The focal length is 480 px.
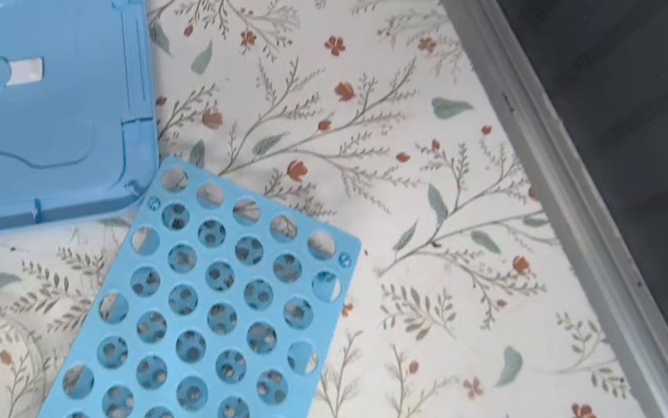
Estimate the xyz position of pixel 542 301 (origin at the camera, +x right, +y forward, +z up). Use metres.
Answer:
(0.133, 0.372, -0.058)

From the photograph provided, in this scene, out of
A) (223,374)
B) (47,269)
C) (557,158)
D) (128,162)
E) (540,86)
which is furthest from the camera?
(540,86)

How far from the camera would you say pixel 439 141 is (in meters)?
0.392

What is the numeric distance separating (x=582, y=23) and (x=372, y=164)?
0.202 meters

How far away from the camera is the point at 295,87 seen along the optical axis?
14.86 inches

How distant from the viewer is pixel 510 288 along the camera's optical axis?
1.211 feet

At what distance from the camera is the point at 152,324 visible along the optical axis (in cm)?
25.3

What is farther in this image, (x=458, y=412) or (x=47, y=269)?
(x=458, y=412)

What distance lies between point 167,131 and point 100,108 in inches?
2.09

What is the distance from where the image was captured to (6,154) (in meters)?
0.301

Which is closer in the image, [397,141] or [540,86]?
[397,141]

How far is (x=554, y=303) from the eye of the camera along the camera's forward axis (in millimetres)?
373

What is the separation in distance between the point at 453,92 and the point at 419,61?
0.114 feet

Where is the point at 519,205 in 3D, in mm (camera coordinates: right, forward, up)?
(125, 390, 3)

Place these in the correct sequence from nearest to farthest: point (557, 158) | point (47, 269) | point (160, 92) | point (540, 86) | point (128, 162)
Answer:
1. point (47, 269)
2. point (128, 162)
3. point (160, 92)
4. point (557, 158)
5. point (540, 86)

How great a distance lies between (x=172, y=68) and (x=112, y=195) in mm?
110

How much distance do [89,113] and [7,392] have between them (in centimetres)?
18.9

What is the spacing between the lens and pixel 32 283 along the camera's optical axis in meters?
0.287

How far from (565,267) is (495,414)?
0.109 m

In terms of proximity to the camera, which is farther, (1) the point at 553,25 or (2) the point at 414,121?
(1) the point at 553,25

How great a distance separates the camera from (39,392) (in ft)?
0.888

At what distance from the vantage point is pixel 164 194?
0.893ft

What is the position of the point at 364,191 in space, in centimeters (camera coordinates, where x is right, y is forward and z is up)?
(1.7, 36.6, 1.2)
